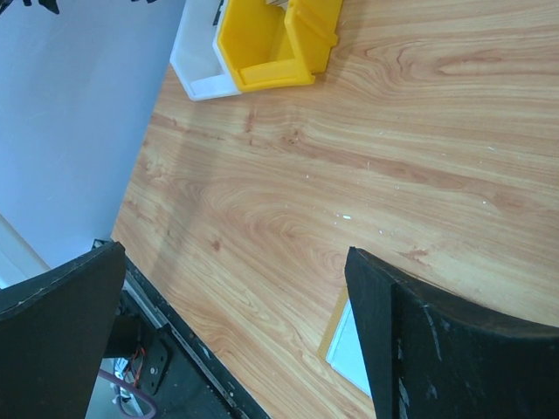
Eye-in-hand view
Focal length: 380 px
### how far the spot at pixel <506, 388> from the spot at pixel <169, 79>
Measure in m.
0.737

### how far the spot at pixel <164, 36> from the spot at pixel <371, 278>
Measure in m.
0.778

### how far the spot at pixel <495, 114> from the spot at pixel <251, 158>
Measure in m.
0.273

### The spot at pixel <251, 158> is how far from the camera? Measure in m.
0.479

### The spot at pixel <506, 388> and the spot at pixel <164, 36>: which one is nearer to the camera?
spot at pixel <506, 388>

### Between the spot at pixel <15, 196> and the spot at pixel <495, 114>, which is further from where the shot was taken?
spot at pixel <15, 196>

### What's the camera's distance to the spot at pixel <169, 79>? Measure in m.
0.699

